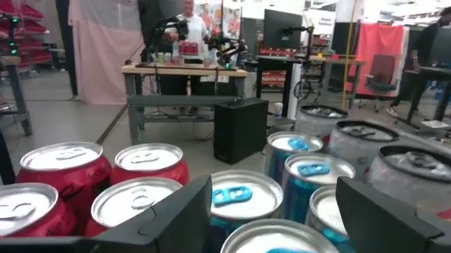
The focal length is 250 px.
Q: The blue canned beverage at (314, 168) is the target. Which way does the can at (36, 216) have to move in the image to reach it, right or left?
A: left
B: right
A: B: right
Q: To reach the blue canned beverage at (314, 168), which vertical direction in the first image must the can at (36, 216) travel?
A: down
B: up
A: B: up
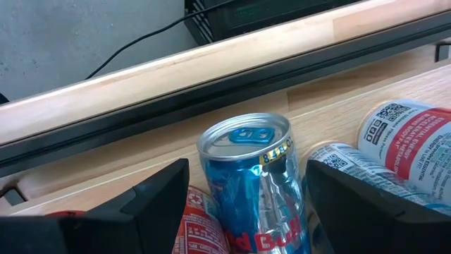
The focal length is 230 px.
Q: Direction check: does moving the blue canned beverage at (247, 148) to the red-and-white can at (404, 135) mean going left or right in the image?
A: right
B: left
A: A: right
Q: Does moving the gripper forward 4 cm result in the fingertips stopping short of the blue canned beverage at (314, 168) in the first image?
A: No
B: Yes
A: B: Yes
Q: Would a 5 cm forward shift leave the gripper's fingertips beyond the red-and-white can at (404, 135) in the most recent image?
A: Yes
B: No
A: A: Yes
